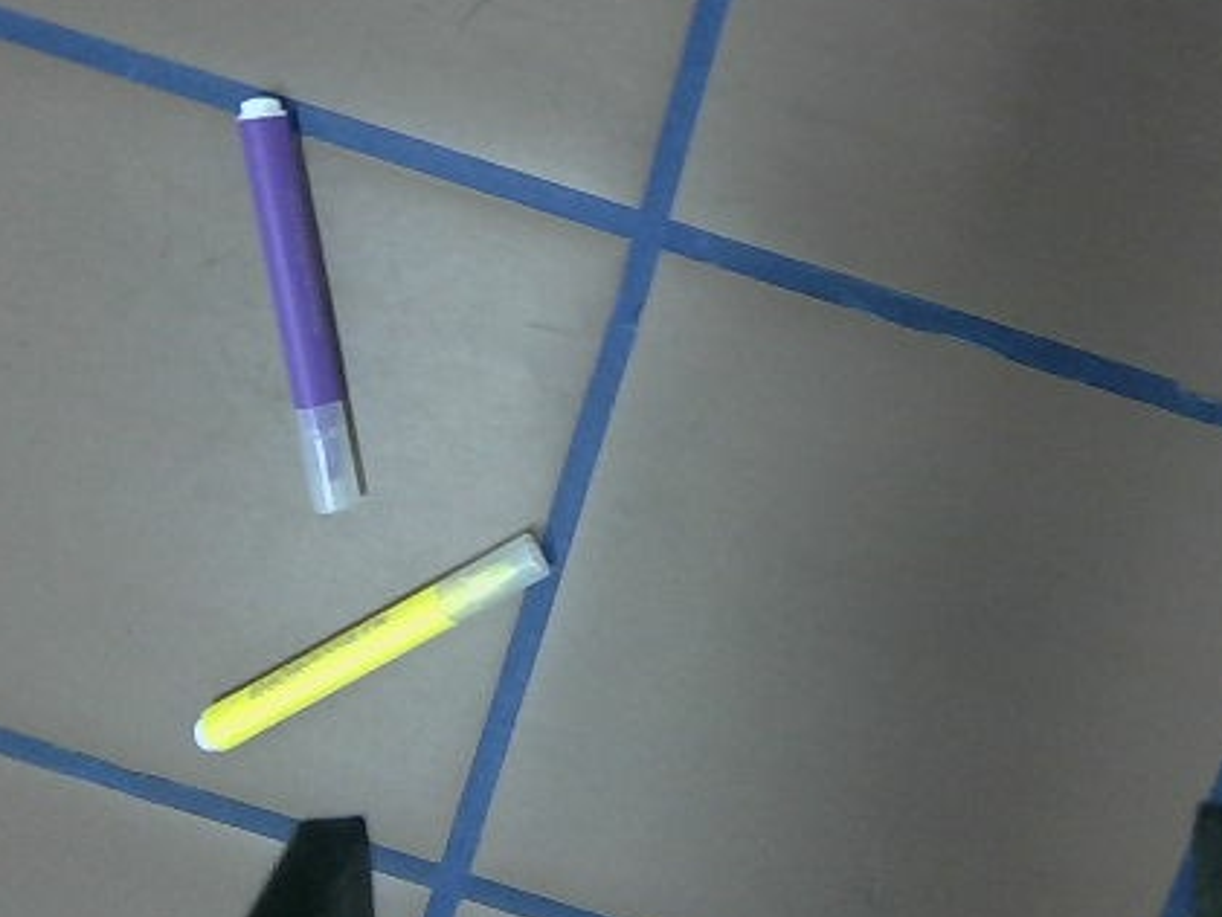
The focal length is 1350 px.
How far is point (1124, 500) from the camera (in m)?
0.443
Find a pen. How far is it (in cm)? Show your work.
Position in the image: (271, 146)
Opposite edges: (262, 96), (341, 509)
Span in the image = √((341 - 262)² + (509 - 96)²) = 420 px
Actual span ≈ 13.5 cm
Depth = focal length × actual span / span in the image = 1350 × 13.5 / 420 = 43.4 cm
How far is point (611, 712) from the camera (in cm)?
46.1
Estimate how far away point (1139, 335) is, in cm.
43.4
